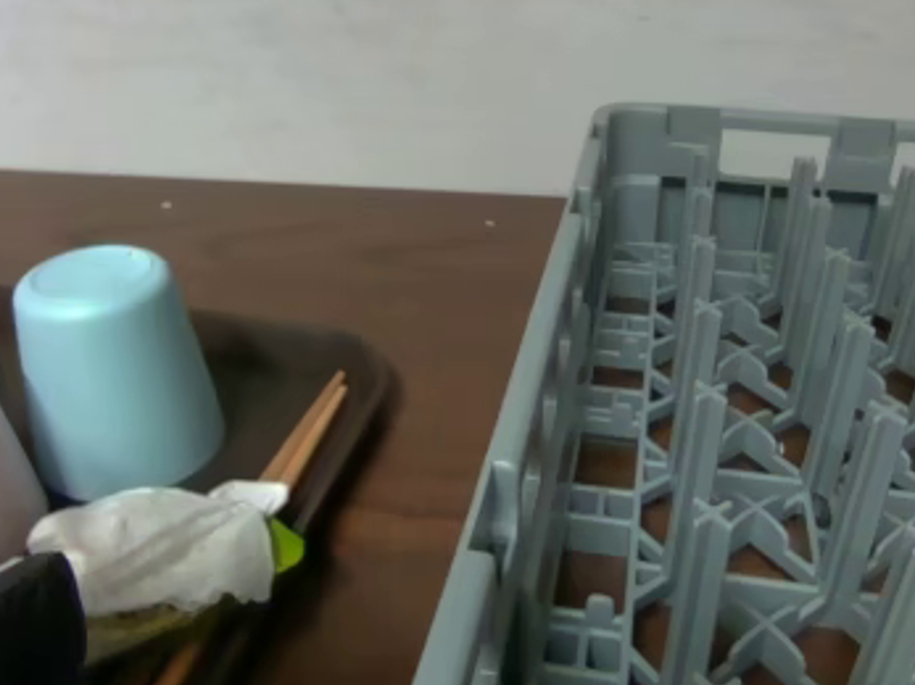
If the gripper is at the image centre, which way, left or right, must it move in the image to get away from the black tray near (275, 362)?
Right
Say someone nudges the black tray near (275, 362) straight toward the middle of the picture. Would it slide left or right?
Right
